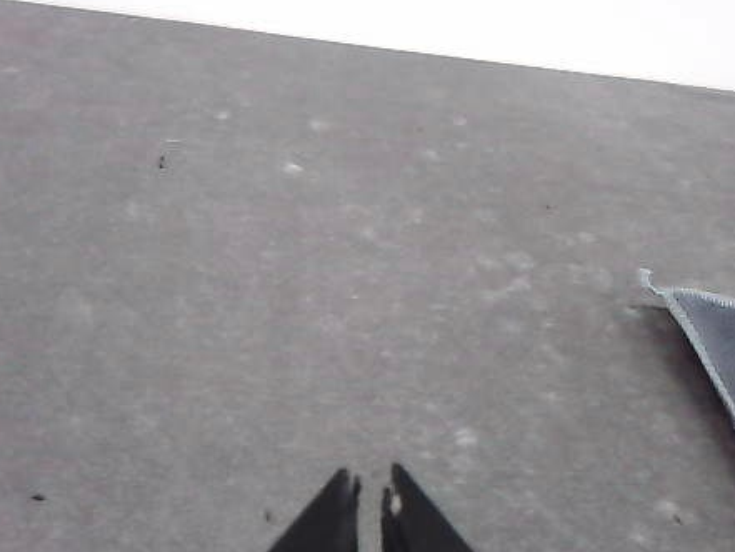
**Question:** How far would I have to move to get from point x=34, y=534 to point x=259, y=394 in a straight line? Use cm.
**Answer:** About 9.6 centimetres.

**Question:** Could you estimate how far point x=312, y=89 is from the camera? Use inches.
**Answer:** I'd say 23.5 inches.

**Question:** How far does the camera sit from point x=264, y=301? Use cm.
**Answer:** Somewhere near 35.1 centimetres.

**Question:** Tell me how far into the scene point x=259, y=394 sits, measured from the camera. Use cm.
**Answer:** About 29.8 centimetres from the camera.

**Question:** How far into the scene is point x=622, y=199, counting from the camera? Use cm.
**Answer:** 51.0 centimetres.

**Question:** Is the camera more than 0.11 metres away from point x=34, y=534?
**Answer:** yes

